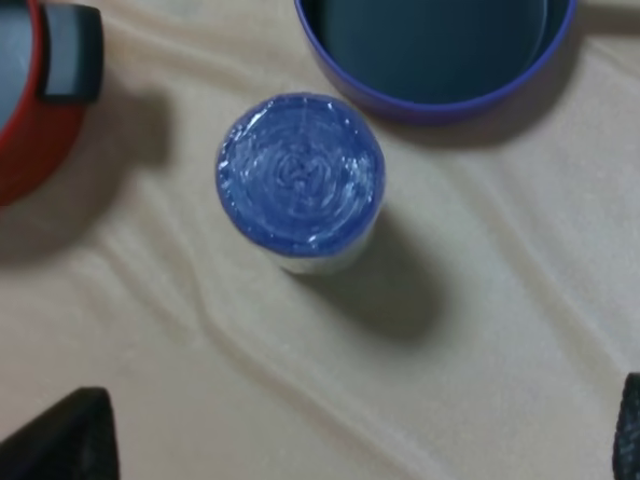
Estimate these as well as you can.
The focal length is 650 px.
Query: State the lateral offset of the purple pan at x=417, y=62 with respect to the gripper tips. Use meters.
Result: 0.037 m to the right
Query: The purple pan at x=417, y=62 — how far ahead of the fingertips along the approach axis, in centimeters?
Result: 26.9 cm
